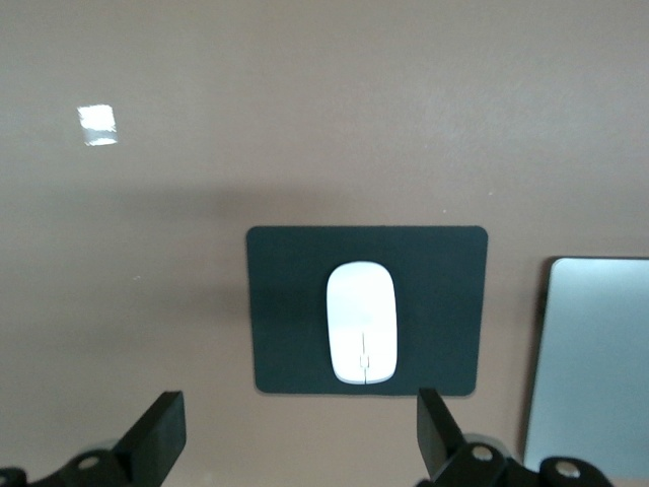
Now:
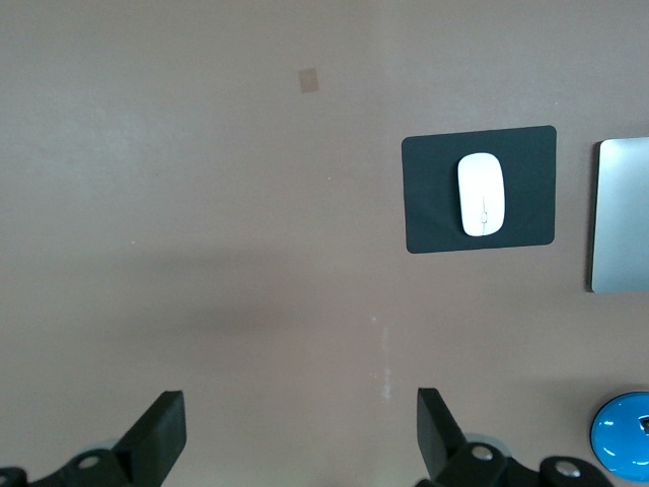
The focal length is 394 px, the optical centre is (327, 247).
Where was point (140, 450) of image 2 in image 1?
on the gripper
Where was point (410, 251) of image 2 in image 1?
[259, 390]
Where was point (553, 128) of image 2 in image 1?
[482, 230]
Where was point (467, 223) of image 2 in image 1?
[340, 367]
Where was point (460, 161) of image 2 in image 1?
[333, 274]
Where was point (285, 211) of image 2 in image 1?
[72, 319]
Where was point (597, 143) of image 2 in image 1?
[549, 260]
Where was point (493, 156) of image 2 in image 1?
[384, 270]
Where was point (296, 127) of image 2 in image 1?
[82, 197]
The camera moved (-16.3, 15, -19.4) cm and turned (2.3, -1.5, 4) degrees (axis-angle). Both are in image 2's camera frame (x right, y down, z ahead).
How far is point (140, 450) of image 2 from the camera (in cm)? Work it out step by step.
In image 1: it moves with the camera, so can't triangulate
Estimated depth ≈ 11.6 cm
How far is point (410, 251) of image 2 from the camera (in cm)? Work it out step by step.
In image 1: (259, 390)
Lens distortion: small
With the camera's turn undone = (259, 390) rotated by (-2.3, 1.5, -4) degrees = (279, 412)
Disparity in y = 412 − 251 = 161 px
Pixels from centre = 412 − 247 = 165 px
Depth = (focal length × move down − pixels from centre × move ahead) / disparity = (394 × 15 − 165 × (-19.4)) / 161 = (5910 − (-3201)) / 161 = 9111 / 161 = 56.6 cm
